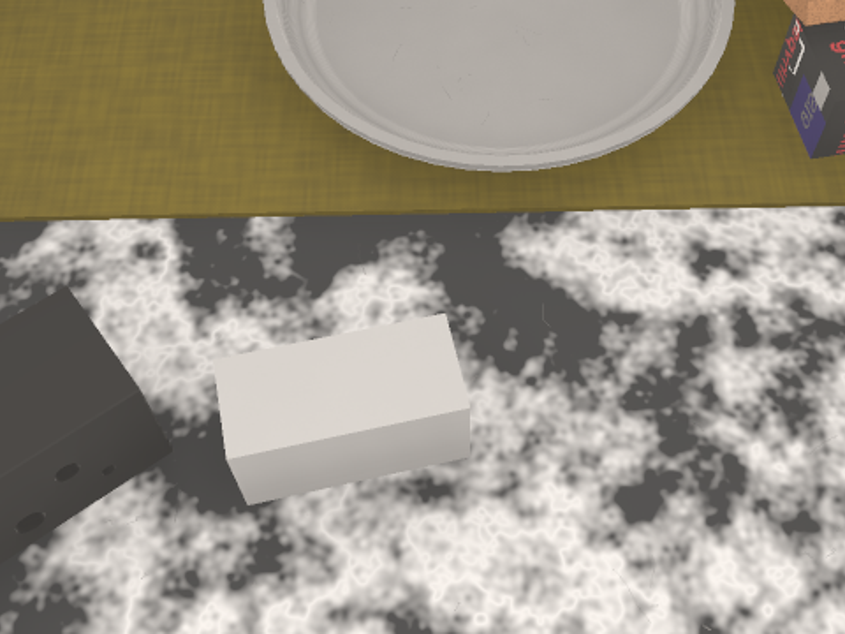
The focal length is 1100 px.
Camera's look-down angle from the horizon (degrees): 60
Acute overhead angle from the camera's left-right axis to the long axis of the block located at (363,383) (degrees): 12
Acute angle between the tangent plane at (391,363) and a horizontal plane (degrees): 0
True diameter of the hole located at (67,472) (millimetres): 7
